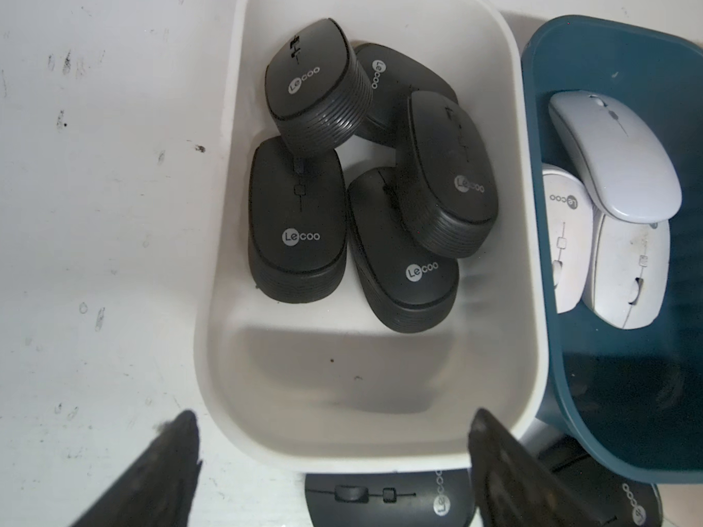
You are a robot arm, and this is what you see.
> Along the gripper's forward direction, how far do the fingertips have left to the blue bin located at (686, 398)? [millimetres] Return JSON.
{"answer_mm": 96}
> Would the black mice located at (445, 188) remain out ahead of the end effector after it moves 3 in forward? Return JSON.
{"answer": true}
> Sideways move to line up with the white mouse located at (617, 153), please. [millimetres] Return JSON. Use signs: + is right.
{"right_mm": 186}
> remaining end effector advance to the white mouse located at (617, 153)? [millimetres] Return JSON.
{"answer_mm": 160}
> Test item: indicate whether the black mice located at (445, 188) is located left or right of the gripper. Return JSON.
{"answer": "right"}
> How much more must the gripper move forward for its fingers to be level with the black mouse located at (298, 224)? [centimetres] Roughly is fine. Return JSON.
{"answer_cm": 11}
